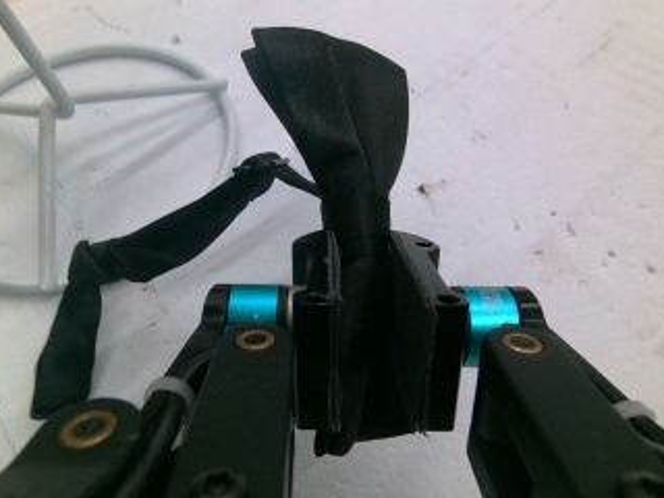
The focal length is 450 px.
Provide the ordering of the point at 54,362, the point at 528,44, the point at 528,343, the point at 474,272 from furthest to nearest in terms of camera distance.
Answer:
1. the point at 528,44
2. the point at 474,272
3. the point at 54,362
4. the point at 528,343

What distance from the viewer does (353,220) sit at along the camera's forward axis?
0.089 meters

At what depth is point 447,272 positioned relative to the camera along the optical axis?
169 mm

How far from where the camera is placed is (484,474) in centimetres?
6.9

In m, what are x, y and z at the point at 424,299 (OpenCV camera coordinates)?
(0.015, 0.008, 0.074)

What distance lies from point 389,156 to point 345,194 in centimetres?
1.6

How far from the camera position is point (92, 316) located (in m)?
0.156

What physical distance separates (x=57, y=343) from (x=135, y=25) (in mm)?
179

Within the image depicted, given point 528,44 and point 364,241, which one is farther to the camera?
point 528,44

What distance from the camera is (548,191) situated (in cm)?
18.8

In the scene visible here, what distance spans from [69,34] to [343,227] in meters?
0.235

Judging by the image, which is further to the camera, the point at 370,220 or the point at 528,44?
the point at 528,44

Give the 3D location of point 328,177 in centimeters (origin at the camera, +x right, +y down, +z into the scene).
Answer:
(-0.1, -1.4, 8.9)

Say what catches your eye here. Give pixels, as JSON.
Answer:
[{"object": "black bow tie", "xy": [335, 115]}]

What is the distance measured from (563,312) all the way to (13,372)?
0.192 meters

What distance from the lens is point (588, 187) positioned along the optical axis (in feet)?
0.619

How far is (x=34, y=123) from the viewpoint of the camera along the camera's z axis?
0.674 feet

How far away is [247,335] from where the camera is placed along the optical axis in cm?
7.0
